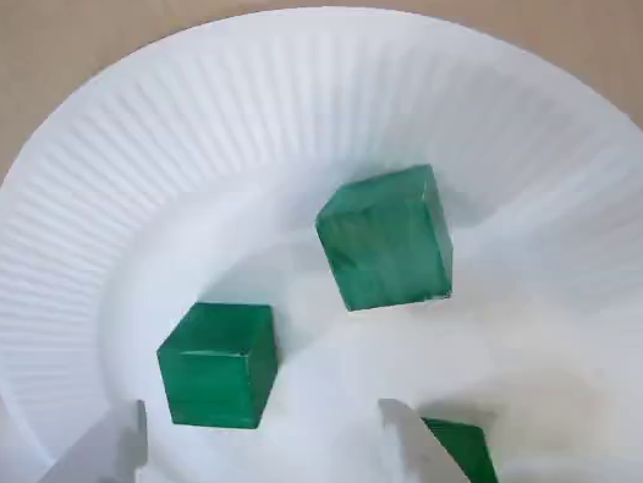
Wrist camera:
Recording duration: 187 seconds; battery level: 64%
How do the point at (94, 262) and the point at (375, 290) compare, which is closer to the camera? Use a full sentence.
Comparing the point at (94, 262) and the point at (375, 290), the smaller distance from the camera belongs to the point at (375, 290).
Camera distance of the white plate at (319, 73)? Roughly is fine. Use a full sentence.
The image puts the white plate at (319, 73) at a depth of 4 in.
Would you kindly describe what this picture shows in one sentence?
Three green blocks, one of them only partly in view, sit on a white plate with a ridged rim, with the tips of a gripper at the bottom edge.
I want to know how far the point at (545, 402) is from the camera. Roughly is fine. Use a full sentence.
The point at (545, 402) lies at roughly 5 in from the camera.
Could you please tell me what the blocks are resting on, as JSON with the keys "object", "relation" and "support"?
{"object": "blocks", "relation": "on", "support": "white plate"}
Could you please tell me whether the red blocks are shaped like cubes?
They look like cubes, but they're green.
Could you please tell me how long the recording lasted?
The recording lasted 187 seconds.
Quick one: depth of the point at (434, 229)? Roughly is fine. Use a full sentence.
The camera is separated from the point at (434, 229) by 3 in.
